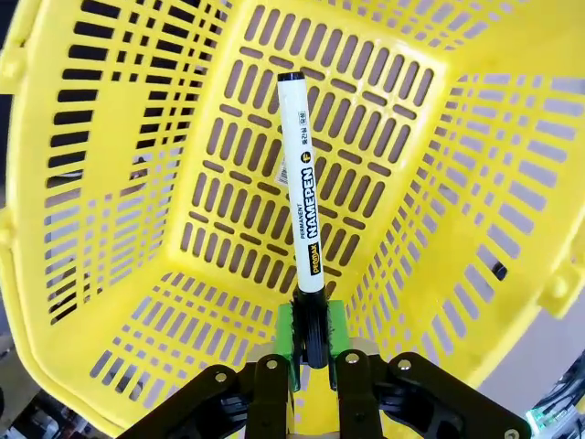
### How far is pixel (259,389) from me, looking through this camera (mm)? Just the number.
91

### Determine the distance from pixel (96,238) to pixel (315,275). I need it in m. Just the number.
0.166

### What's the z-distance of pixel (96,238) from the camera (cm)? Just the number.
20.6

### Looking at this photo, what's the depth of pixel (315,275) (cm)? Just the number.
12.8

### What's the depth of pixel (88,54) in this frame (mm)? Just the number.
131

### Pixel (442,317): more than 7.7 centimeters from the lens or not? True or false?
True

